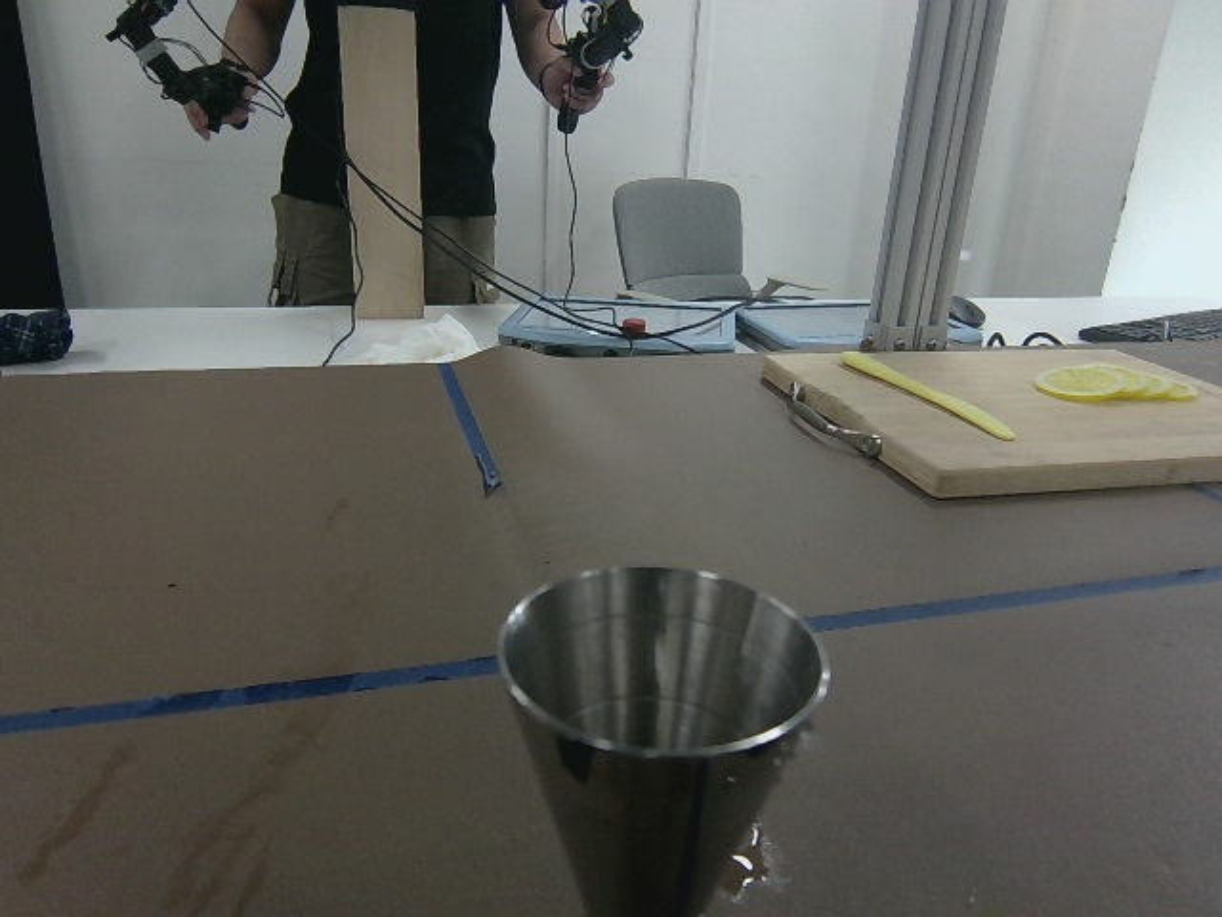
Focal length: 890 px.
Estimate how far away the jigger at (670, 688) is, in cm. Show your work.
Actual size ~ 4.8 cm
Endpoints: (630, 569), (729, 858)
Size in the image = sqrt((729 - 630)**2 + (858 - 569)**2) = 305 px
Depth = focal length * actual size / size in the image = 890 * 4.8 / 305 = 14.0 cm
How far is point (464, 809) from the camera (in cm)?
25.8
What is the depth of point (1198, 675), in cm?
33.8
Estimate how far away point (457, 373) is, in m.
0.657
